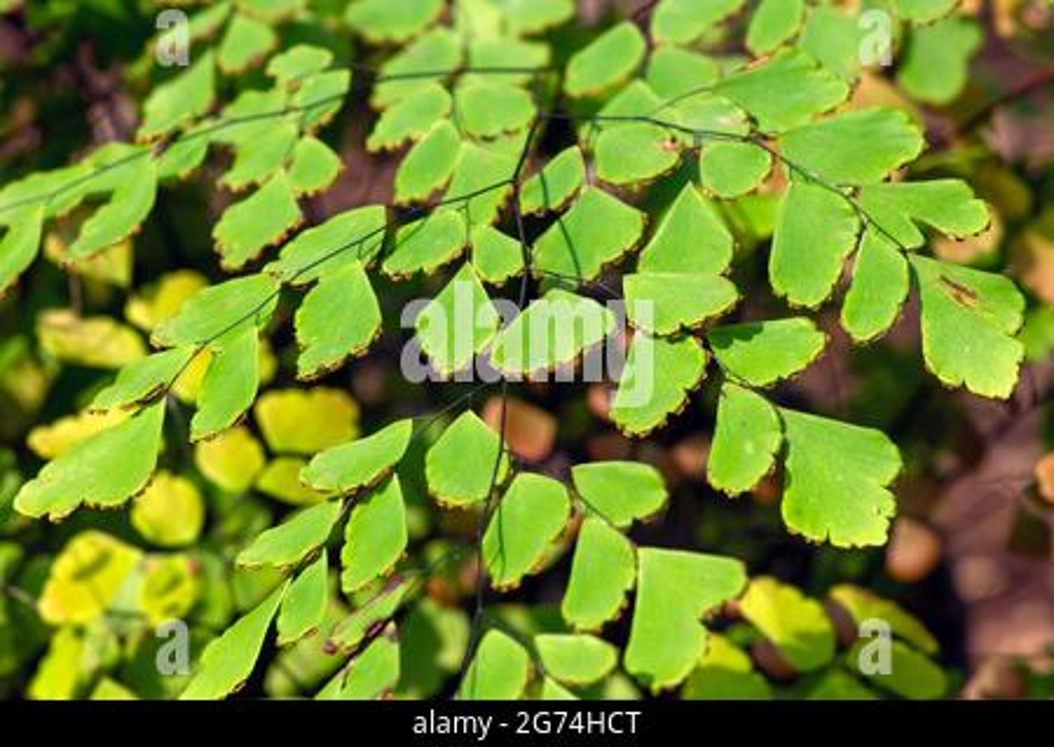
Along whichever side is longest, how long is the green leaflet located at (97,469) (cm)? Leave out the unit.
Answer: 1.9
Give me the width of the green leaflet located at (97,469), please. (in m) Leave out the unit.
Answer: 0.008
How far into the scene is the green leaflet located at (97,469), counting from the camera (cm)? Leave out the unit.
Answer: 22.6
